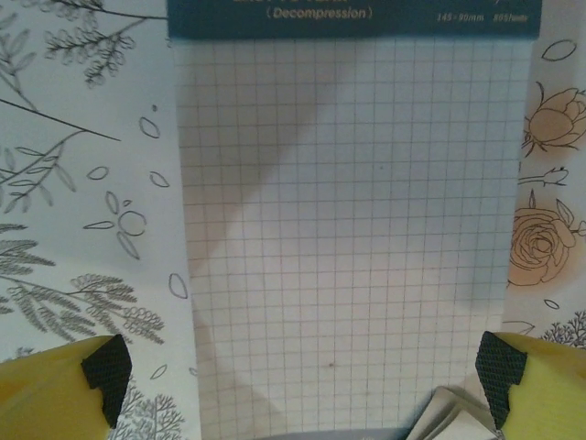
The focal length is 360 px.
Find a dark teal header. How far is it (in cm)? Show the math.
Position in the image: (352, 19)
Edges: (168, 20), (539, 20)
Size in the image = 539 - 168 = 371 px
Real size: about 10.2 cm
Distance from the camera = focal length * real size / size in the image = 360 * 10.2 / 371 = 9.9 cm
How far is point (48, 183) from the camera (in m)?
0.107
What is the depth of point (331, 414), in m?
0.125
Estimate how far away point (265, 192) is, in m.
0.107
